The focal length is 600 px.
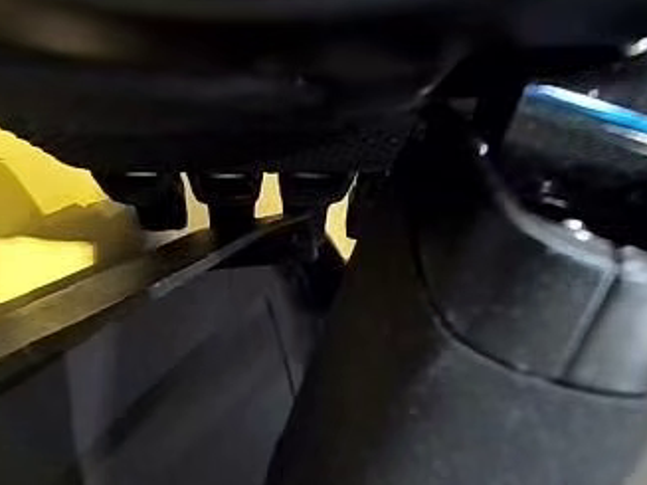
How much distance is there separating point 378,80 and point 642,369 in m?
0.037

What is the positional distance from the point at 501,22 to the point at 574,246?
0.79 inches

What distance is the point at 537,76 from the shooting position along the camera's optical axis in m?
0.058

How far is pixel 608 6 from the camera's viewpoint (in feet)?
0.166

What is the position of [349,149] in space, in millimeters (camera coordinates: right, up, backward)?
(3, 12, -82)

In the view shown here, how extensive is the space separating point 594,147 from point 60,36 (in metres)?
0.050

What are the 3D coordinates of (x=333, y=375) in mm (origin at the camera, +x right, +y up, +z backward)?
(1, -16, -72)

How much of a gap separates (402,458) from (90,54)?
0.051 meters

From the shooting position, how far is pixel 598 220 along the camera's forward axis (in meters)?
0.062

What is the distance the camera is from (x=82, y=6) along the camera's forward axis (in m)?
0.049

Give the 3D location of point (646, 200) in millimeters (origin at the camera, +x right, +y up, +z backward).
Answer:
(31, 4, -61)

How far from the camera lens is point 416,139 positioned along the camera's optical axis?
0.067 m

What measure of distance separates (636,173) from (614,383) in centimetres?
2.0

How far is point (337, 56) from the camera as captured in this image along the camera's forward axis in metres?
0.055

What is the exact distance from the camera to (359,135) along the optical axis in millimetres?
76

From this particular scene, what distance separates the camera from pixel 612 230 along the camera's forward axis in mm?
63

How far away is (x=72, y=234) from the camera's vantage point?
15.9 centimetres
